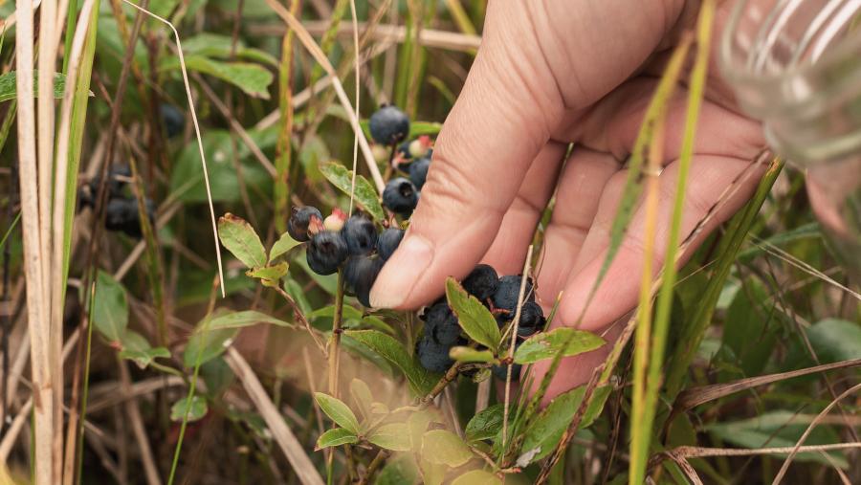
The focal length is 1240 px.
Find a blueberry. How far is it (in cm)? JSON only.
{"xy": [362, 275], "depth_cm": 26.7}
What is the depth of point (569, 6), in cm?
29.6
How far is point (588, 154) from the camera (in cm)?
34.6
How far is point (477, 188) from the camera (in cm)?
28.4
